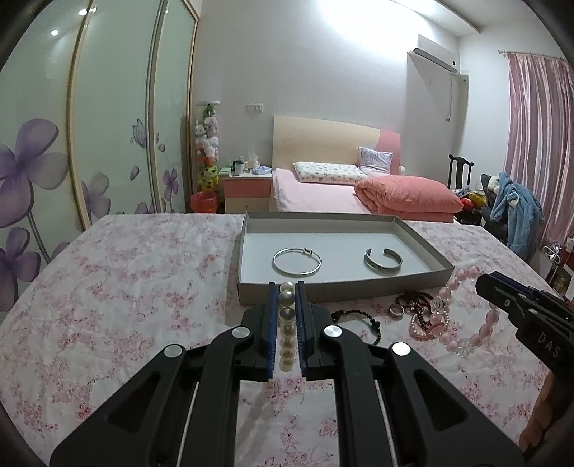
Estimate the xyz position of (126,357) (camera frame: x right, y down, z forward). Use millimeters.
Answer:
(-163, 126, 155)

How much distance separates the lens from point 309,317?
0.296ft

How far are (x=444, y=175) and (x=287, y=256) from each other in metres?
3.273

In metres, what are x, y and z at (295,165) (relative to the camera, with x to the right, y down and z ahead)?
(0.087, -0.673, 2.114)

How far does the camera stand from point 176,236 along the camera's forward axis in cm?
38.2

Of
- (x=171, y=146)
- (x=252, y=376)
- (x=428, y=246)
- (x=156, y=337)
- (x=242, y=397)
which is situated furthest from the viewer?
(x=171, y=146)

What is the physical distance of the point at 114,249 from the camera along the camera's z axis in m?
0.320

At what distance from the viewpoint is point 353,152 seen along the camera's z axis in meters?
2.224

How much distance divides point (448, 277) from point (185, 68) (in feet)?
7.952

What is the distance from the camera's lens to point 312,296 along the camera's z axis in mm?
252

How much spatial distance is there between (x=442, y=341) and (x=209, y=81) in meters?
2.520

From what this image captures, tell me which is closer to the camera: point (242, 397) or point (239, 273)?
point (242, 397)

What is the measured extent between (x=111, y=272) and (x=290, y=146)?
7.001 ft

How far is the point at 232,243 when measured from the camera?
37.5cm

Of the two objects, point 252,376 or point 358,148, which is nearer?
point 252,376

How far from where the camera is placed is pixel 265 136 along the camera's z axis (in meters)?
2.139

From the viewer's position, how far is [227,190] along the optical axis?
201.1cm
